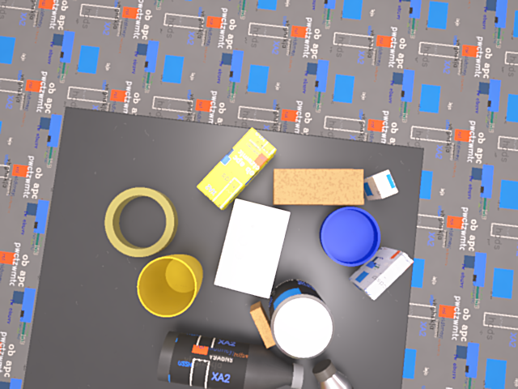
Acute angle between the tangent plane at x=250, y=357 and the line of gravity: 43°
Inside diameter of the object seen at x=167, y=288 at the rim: 67 millimetres
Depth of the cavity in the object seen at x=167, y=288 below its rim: 95 millimetres
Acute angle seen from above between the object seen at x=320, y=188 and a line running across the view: 0°
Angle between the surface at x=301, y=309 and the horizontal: 0°
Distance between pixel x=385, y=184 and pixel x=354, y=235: 94 millimetres
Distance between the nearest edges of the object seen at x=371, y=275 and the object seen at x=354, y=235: 5 millimetres
